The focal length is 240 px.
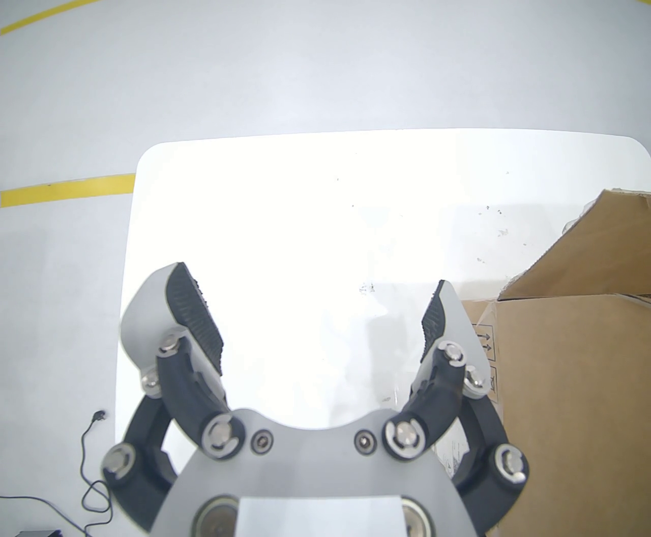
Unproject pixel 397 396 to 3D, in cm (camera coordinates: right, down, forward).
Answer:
(11.5, 17.9, 33.7)

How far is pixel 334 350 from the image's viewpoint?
35.4 centimetres

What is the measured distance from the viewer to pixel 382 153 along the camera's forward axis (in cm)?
44.0

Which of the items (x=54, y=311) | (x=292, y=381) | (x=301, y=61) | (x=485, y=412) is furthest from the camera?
(x=301, y=61)

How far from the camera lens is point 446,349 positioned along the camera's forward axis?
0.09 metres

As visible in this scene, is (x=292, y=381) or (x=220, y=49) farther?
(x=220, y=49)

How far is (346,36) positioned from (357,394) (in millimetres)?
772

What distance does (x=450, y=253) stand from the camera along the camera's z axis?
0.40 m

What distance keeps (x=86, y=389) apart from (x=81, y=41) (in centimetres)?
95.5

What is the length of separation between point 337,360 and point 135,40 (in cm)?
94.7

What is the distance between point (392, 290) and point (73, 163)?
713mm

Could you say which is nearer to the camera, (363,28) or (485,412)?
(485,412)

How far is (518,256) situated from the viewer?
400mm

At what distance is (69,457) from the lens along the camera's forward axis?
0.35m

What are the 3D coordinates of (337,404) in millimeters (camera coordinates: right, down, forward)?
(30, 184, 329)

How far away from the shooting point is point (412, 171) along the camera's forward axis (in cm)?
44.2

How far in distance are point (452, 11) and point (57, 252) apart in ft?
3.64

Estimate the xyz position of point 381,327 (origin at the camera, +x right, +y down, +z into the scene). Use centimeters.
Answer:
(9.7, 8.4, 35.7)

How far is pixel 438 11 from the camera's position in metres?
0.58

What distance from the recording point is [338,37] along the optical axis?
55.5 cm

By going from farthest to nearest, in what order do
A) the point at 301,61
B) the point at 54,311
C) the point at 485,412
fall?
the point at 301,61
the point at 54,311
the point at 485,412

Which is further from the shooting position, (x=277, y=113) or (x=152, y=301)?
(x=277, y=113)

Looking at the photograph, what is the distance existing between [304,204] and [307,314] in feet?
0.62
